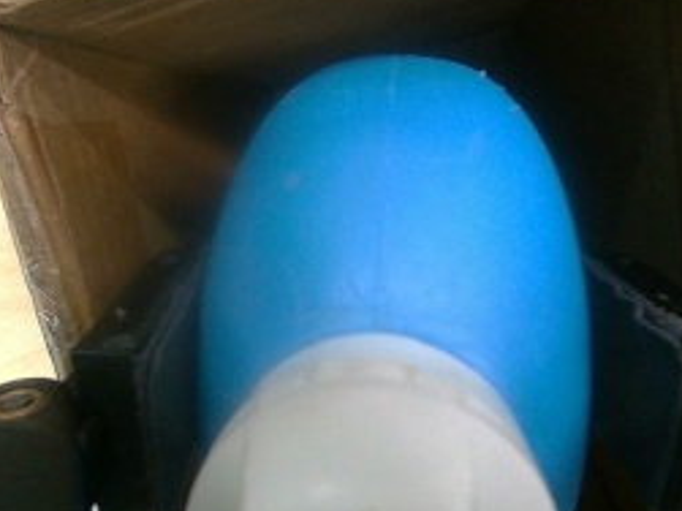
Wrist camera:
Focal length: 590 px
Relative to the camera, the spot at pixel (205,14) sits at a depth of 9.3cm.
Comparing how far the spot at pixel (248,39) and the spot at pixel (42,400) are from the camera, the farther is the spot at pixel (248,39).
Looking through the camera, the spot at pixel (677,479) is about 7.3cm away.
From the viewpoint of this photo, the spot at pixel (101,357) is 6.7cm away.
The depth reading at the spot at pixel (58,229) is 8.3cm.
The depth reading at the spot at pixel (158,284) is 8.3cm.
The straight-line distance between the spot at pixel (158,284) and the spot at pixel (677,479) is 7.2cm.
